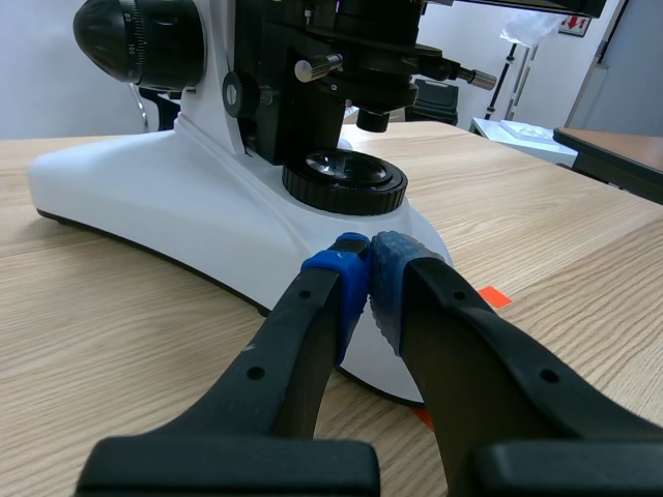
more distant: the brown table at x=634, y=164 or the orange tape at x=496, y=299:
the brown table
